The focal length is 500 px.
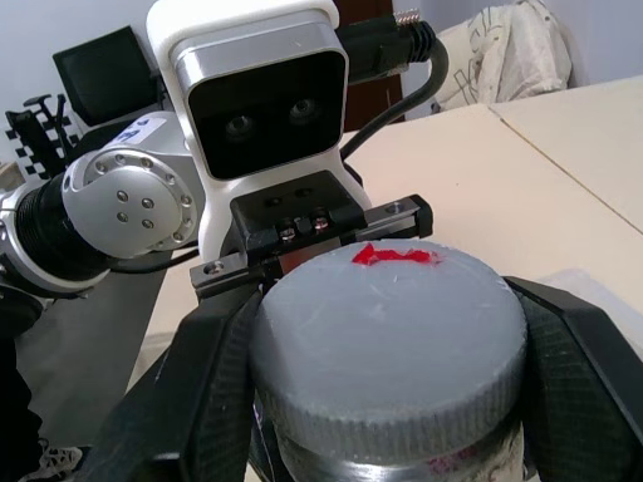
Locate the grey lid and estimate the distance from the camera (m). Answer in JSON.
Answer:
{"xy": [388, 348], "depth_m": 0.078}

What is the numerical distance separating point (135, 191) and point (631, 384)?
21.0 cm

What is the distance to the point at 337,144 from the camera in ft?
0.53

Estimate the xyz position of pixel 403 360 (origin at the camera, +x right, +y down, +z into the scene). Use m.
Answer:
(0.013, 0.019, 0.076)

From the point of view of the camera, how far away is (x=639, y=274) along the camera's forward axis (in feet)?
1.08

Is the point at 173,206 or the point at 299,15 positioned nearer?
the point at 299,15

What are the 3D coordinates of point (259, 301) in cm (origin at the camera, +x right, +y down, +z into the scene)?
(-1.2, 1.2, 9.4)

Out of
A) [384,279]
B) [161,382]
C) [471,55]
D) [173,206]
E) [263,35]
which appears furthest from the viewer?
[471,55]

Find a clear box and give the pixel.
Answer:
[632,335]

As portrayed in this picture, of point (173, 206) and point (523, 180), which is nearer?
point (173, 206)

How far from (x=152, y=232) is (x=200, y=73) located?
0.14 meters

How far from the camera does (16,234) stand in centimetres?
25.2

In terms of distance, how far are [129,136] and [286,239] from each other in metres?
0.13

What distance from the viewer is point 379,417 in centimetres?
6.9

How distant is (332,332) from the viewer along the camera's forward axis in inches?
3.26

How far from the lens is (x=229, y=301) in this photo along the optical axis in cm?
8.7

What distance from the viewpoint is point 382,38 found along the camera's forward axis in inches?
5.23

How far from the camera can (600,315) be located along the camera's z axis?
7.3 centimetres
